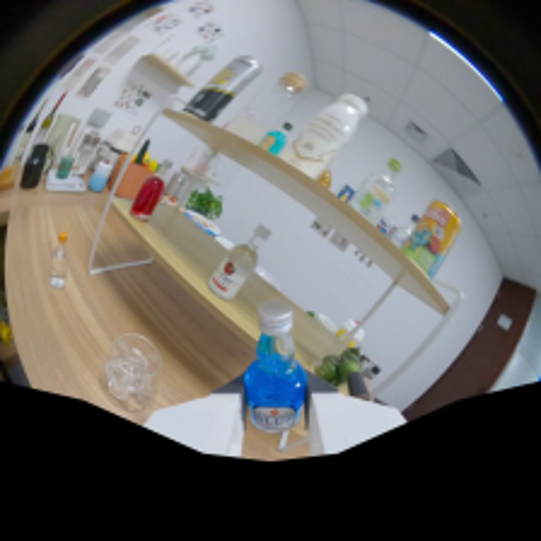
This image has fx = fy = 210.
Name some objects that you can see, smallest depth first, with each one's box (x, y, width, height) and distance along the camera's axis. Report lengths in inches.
1. yellow can: [403, 200, 58, 78]; 7.0 in
2. clear bottle with green cap: [348, 159, 53, 66]; 7.6 in
3. white bottle: [280, 94, 87, 85]; 7.8 in
4. clear glass: [101, 333, 61, 78]; 7.8 in
5. wooden shelf: [164, 109, 285, 205]; 8.4 in
6. white bottle: [208, 225, 62, 74]; 9.3 in
7. red liquid bottle: [130, 176, 34, 46]; 10.1 in
8. wooden shelf: [111, 198, 222, 169]; 11.6 in
9. green potted plant: [186, 188, 36, 32]; 54.8 in

